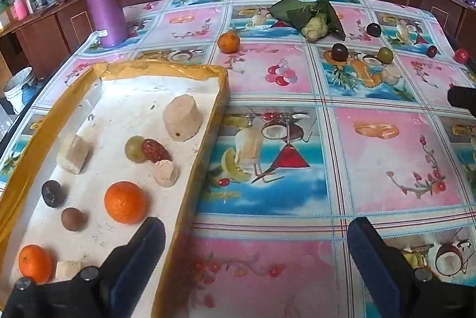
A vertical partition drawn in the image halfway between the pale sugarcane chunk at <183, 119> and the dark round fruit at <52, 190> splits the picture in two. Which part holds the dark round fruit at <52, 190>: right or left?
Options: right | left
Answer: left
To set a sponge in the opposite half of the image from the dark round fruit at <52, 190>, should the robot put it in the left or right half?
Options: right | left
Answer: right
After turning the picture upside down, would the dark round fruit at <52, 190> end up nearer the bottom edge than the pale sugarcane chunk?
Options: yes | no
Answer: no
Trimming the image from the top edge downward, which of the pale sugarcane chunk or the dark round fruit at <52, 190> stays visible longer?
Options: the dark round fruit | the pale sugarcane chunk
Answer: the dark round fruit
